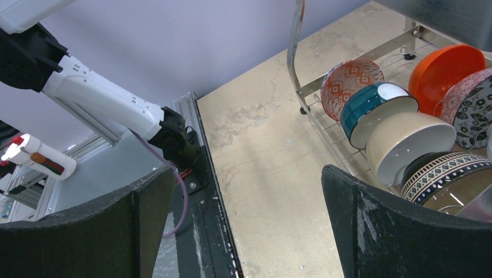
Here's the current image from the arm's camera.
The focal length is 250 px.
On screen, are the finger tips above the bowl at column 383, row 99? No.
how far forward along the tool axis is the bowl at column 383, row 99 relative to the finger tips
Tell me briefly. Roughly 18.1 cm.
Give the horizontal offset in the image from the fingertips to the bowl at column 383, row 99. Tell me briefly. 18.5 cm to the right or so.
